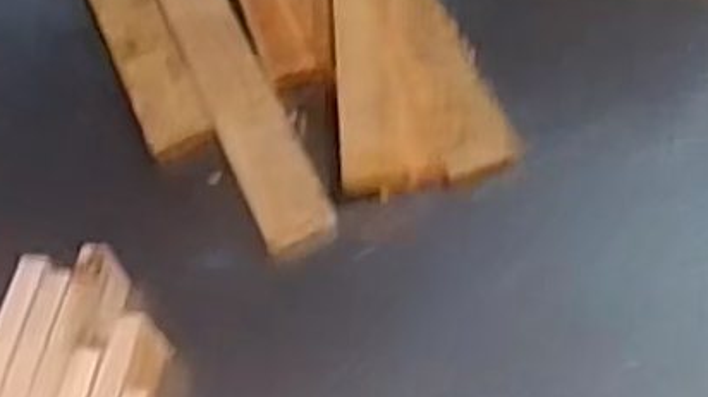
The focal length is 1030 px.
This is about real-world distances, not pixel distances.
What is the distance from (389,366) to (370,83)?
213 millimetres

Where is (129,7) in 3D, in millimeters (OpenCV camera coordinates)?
(-183, -158, 861)

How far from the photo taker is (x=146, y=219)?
29.62 inches

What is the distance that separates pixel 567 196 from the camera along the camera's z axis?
0.746 m

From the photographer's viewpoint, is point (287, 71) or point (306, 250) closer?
point (306, 250)

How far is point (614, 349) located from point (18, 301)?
1.245 feet

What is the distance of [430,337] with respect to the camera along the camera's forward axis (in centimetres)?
67.6

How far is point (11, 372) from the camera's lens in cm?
66.2

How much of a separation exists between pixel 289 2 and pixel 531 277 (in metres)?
0.312

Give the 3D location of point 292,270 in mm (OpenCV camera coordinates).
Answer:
(-40, 48, 706)

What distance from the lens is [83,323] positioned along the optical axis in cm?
67.4

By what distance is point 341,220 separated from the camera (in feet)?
2.396

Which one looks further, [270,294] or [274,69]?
[274,69]

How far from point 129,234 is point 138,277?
0.129ft

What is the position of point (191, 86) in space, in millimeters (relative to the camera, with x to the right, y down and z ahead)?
(-124, -87, 809)

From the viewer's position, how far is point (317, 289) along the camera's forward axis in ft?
2.292

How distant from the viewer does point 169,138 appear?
2.577 ft

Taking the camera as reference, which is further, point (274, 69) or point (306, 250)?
point (274, 69)

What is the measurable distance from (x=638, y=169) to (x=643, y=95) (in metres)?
0.069

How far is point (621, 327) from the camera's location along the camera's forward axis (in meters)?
0.663

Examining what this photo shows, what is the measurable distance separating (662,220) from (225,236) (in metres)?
0.308
